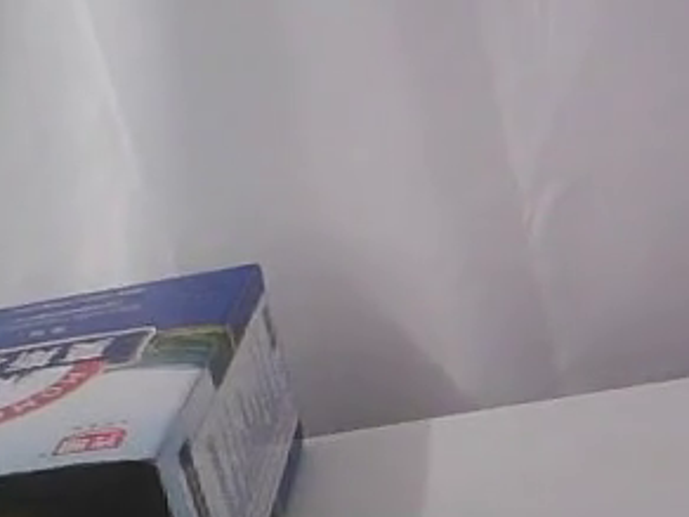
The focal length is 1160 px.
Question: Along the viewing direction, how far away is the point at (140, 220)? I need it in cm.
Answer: 78.1 cm

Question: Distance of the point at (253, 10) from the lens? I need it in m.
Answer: 0.728 m

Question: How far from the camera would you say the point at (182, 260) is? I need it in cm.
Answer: 78.8 cm

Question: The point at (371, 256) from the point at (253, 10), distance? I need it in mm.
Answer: 175 mm

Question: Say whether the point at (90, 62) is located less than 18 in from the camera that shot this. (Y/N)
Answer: N

